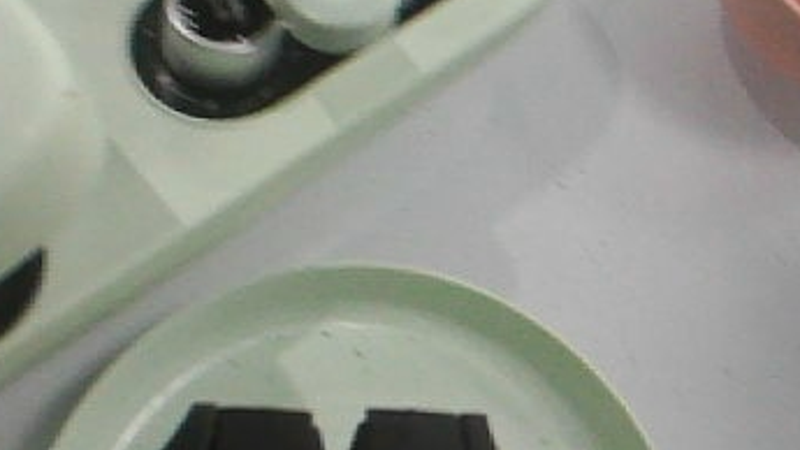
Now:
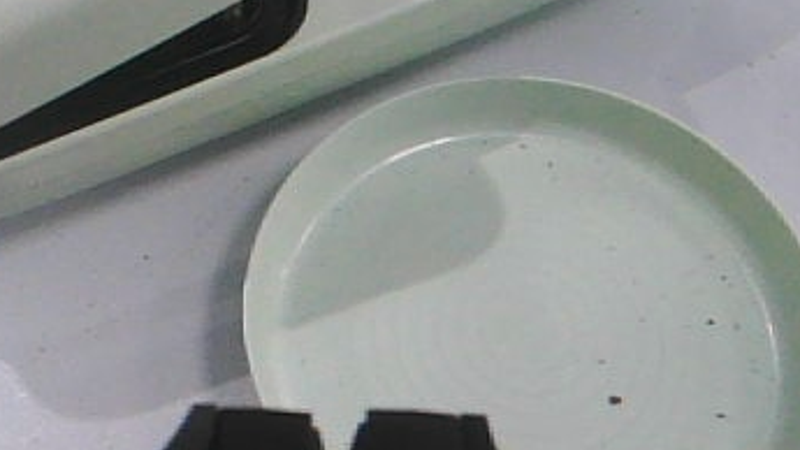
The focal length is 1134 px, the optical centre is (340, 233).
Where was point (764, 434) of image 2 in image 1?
out of view
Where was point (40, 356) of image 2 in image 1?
out of view
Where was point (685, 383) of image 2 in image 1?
out of view
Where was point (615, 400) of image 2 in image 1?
out of view
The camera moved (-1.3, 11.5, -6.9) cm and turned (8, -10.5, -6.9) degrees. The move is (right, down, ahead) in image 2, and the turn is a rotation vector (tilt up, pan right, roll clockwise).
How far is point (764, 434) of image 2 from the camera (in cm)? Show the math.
Same point in image 1: out of view, so can't triangulate
Estimated depth: about 35.3 cm
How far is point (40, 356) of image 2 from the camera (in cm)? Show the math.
Same point in image 1: out of view, so can't triangulate
Estimated depth: about 36.5 cm
